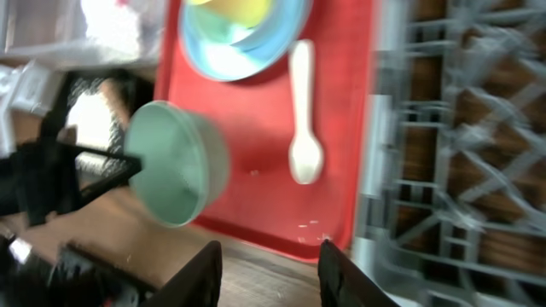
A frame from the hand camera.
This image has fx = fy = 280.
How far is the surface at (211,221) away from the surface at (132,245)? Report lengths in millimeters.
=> 173 mm
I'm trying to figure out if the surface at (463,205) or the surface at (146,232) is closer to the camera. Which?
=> the surface at (463,205)
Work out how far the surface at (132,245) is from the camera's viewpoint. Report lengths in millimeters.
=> 438 mm
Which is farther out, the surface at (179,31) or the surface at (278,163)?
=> the surface at (179,31)
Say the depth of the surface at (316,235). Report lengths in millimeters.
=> 295 mm
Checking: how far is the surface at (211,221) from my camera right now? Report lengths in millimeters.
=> 360 mm
